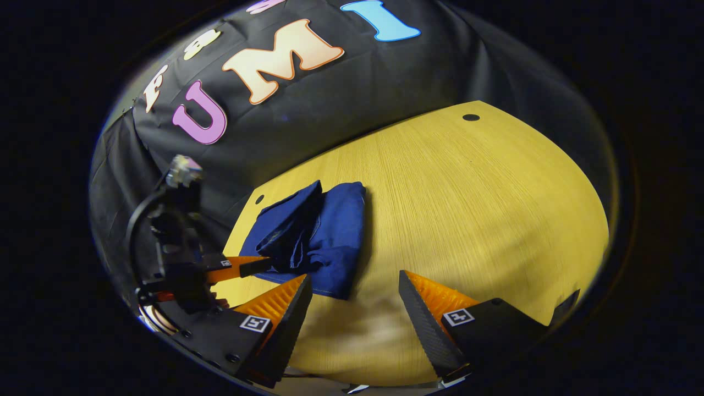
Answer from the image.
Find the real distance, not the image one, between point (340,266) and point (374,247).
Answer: 6.8 centimetres
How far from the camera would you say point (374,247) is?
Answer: 28.4 centimetres
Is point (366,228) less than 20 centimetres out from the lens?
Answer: No
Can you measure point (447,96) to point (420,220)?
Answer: 55.0 centimetres
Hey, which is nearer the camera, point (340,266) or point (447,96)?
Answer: Point (340,266)
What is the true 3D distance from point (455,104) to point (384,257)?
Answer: 65.3 centimetres
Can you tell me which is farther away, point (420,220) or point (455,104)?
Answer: Point (455,104)
